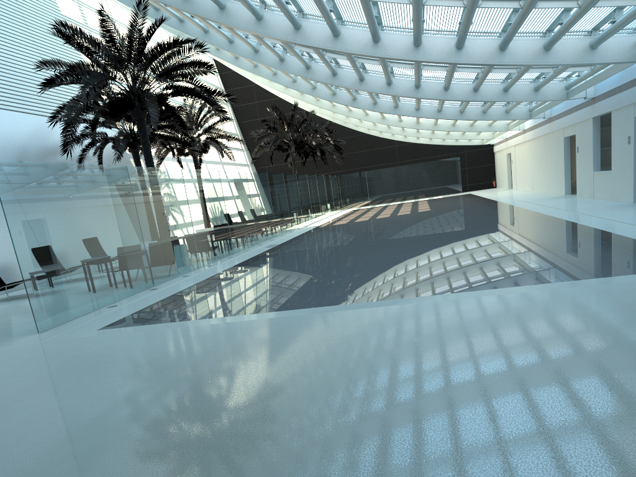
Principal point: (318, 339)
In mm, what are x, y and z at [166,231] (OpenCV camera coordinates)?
(-3678, -2599, 13115)

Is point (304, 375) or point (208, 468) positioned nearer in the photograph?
point (208, 468)

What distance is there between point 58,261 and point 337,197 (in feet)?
110

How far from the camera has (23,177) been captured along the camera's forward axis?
28.0 ft

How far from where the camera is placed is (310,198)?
3088 centimetres

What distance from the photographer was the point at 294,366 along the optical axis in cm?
501

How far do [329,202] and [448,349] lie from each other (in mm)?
33651

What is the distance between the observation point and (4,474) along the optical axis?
3.60 m

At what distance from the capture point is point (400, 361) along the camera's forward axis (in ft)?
15.4

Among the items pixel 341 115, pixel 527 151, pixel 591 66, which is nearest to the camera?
pixel 591 66

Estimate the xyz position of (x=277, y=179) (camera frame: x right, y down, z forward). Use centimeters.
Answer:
(-178, -707, 2401)

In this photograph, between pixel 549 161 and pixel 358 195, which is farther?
pixel 358 195

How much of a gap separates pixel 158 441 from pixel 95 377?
2221mm

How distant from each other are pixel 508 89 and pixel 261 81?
17.4 m

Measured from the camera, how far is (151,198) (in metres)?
12.6

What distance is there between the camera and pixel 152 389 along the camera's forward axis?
4.95 meters

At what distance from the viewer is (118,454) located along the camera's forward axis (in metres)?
3.65

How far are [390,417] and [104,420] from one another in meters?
2.31

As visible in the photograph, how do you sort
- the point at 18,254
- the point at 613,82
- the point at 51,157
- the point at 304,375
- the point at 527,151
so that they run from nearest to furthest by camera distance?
the point at 304,375 → the point at 18,254 → the point at 613,82 → the point at 51,157 → the point at 527,151

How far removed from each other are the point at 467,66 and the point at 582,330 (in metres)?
13.0

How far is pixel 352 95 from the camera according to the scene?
23125mm

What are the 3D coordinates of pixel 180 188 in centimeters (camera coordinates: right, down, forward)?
(-359, -393, 1412)

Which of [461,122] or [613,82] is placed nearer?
[613,82]
